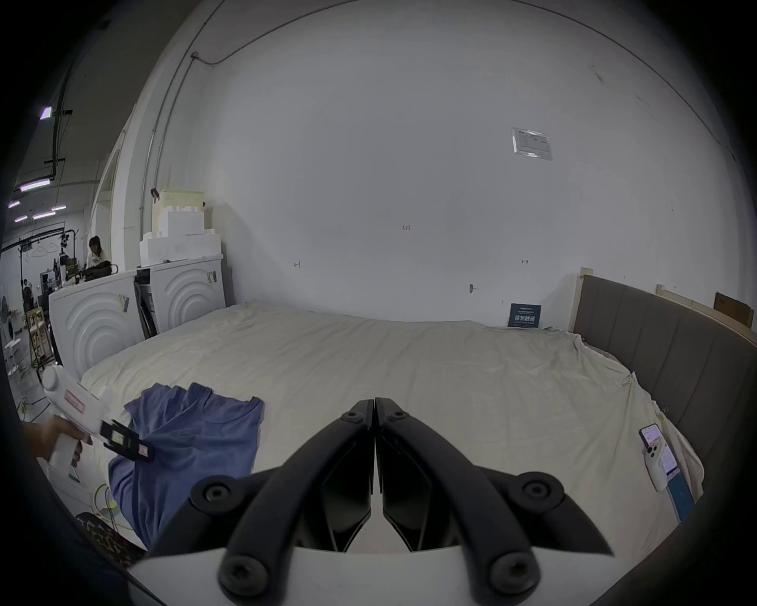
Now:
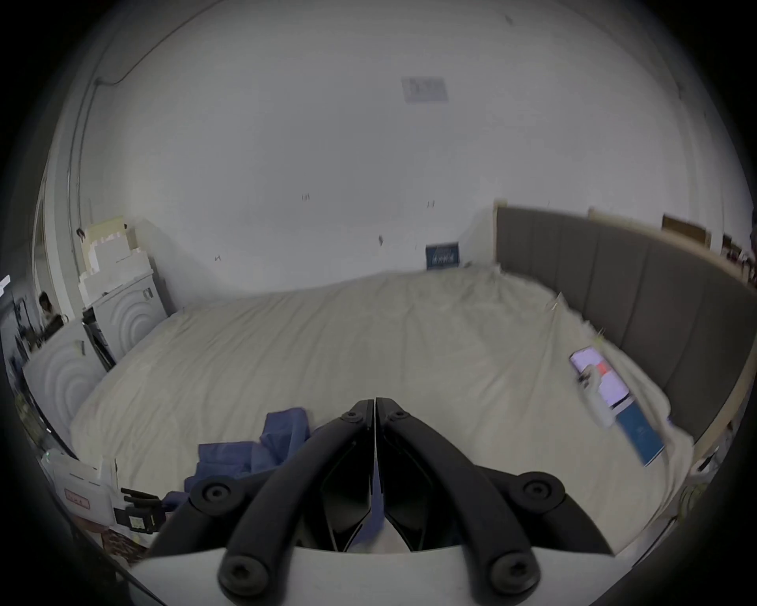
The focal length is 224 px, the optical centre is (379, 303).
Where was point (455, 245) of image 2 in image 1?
[538, 308]
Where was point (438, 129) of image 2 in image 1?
[541, 189]
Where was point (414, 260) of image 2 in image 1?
[498, 315]
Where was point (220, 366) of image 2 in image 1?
[296, 382]
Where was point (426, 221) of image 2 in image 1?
[517, 278]
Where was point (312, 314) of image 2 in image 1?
[401, 350]
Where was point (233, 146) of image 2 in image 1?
[338, 158]
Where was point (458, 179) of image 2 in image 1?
[552, 242]
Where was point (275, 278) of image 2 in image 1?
[354, 300]
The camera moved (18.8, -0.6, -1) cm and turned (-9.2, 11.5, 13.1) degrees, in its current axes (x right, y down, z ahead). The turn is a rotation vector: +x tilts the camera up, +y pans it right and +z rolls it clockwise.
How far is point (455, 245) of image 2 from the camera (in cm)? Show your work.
Match in image 1: (538, 308)
Lens distortion: too large to triangulate
Depth by eye ≈ 111.5 cm
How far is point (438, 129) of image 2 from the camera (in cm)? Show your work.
Match in image 1: (541, 189)
Lens distortion: too large to triangulate
Depth by eye ≈ 86.4 cm
